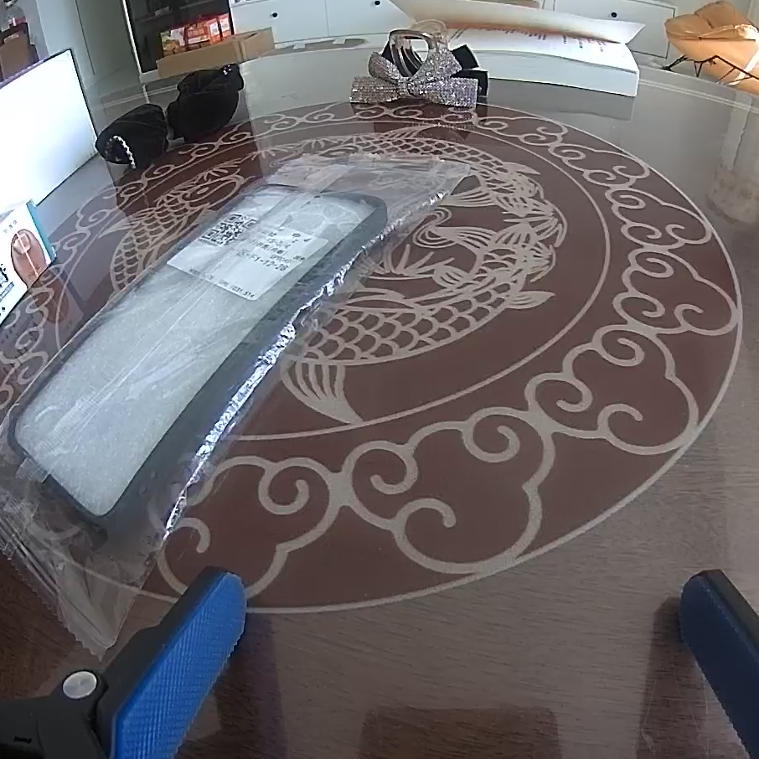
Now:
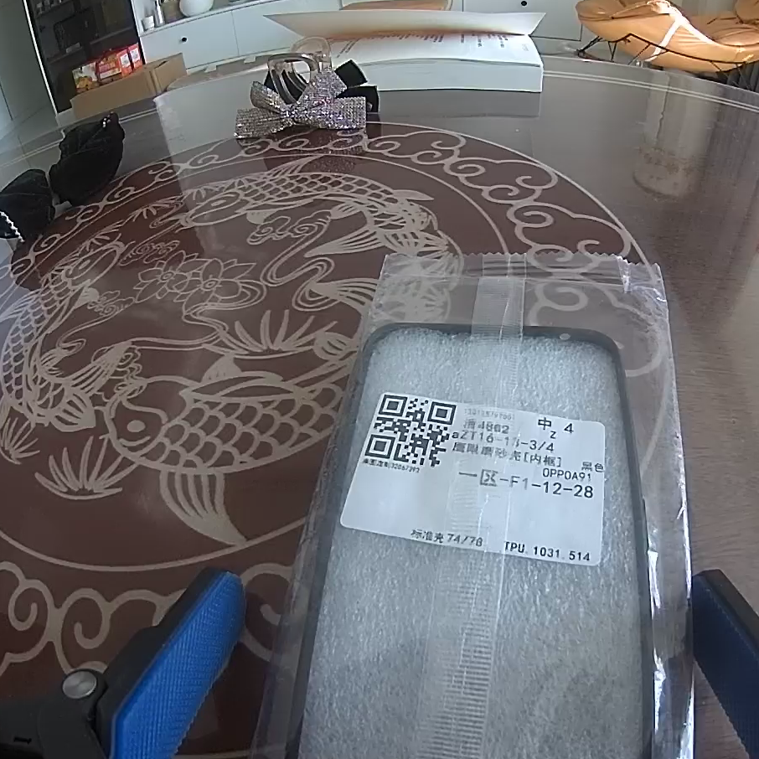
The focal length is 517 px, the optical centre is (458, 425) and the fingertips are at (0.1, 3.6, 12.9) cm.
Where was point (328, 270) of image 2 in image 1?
[446, 218]
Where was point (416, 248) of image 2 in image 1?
[525, 210]
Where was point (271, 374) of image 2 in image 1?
[392, 292]
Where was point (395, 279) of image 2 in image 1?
[507, 232]
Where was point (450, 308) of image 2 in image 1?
[555, 261]
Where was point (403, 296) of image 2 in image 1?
[514, 246]
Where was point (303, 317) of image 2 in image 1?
[423, 252]
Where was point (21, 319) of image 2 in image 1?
[134, 230]
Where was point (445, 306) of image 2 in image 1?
[550, 258]
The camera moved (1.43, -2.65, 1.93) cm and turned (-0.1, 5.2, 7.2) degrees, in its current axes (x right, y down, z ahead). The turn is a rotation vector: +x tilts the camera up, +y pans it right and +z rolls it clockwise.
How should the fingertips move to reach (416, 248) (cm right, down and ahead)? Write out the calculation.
Same point in image 1: (525, 210)
Lens distortion: too large to triangulate
Estimated depth ≈ 19.2 cm
Right of the camera ≈ -1.6 cm
Down from the camera ≈ -6.9 cm
From the fingertips = (right, down, depth) − fingertips = (-1.6, -6.9, 19.2) − (0.1, 3.6, 12.9) = (-1.7, -10.5, 6.3) cm
Would closing now pinch that exact spot? no
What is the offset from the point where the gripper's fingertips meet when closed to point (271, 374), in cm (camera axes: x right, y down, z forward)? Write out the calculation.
Same point in image 1: (392, 292)
Lens distortion: small
Corrected for the turn = (392, 292) rotated by (0.1, -5.2, -7.2) degrees = (327, 301)
Shift in y = 301 − 374 = -73 px
Pixels from centre = 301 − 425 = -124 px
Depth = (focal length × move down − pixels from centre × move ahead) / shift = (517 × (-2.65) − (-124) × 1.93) / (-73) = (-1370.05 − (-239.32)) / (-73) = -1130.73 / (-73) = 15.5 cm
Right of the camera ≈ -5.9 cm
Down from the camera ≈ -1.6 cm
From the fingertips = (right, down, depth) − fingertips = (-5.9, -1.6, 15.5) − (0.1, 3.6, 12.9) = (-6.0, -5.2, 2.6) cm
Would closing now pinch that exact spot? no
